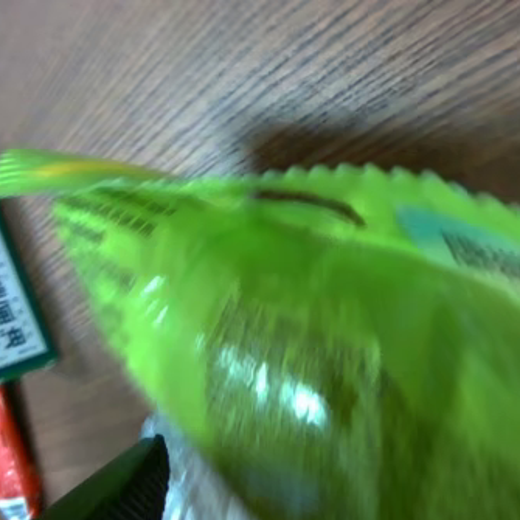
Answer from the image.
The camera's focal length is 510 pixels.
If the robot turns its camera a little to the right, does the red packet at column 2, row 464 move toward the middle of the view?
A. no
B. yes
A
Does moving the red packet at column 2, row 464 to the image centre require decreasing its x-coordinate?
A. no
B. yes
A
